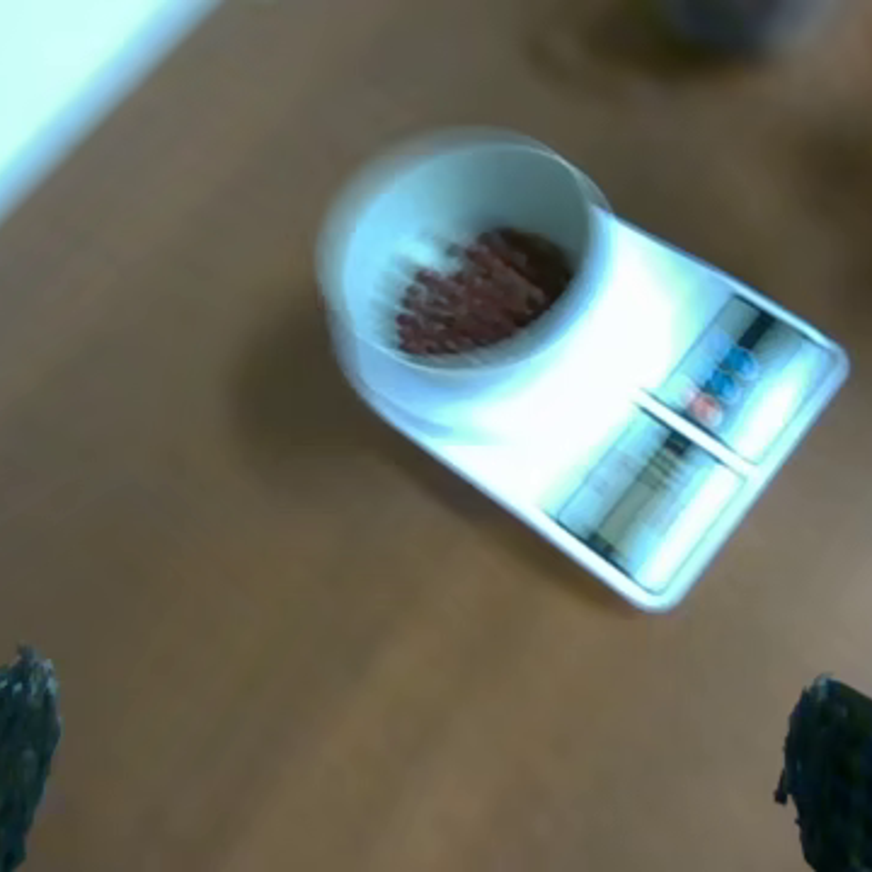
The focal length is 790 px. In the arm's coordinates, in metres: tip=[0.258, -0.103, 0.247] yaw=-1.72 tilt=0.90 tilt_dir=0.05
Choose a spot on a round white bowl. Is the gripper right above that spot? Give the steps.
Round white bowl: at (463, 182)
Where the gripper would land: (578, 767)
Gap right in the image ≈ -0.035 m
Gap up in the image ≈ 0.257 m
Image right, in the arm's axes = (cos(yaw), sin(yaw)) = (cos(-1.72), sin(-1.72)) = (-0.149, -0.989)
Image up, in the arm's axes = (-sin(yaw), cos(yaw)) = (0.989, -0.149)
Move = gap right · image right + gap up · image up = -0.035 · (-0.149, -0.989) + 0.257 · (0.989, -0.149) = (0.259, -0.004) m
New position = tip + move = (0.258, -0.103) + (0.259, -0.004) = (0.517, -0.107) m
Distance to move = √(0.259² + (-0.004)²) = 0.259 m
Lined up (within 0.02 m)? 0.259 ≥ 0.02, so no
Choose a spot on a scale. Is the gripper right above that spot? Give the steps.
Scale: at (630, 439)
Where the gripper would land: (578, 767)
Gap right in the image ≈ 0.033 m
Gap up in the image ≈ 0.137 m
Image right, in the arm's axes = (cos(yaw), sin(yaw)) = (cos(-1.72), sin(-1.72)) = (-0.149, -0.989)
Image up, in the arm's axes = (-sin(yaw), cos(yaw)) = (0.989, -0.149)
Move = gap right · image right + gap up · image up = 0.033 · (-0.149, -0.989) + 0.137 · (0.989, -0.149) = (0.131, -0.053) m
New position = tip + move = (0.258, -0.103) + (0.131, -0.053) = (0.389, -0.156) m
Distance to move = √(0.131² + (-0.053)²) = 0.141 m
Lined up (within 0.02 m)? 0.141 ≥ 0.02, so no
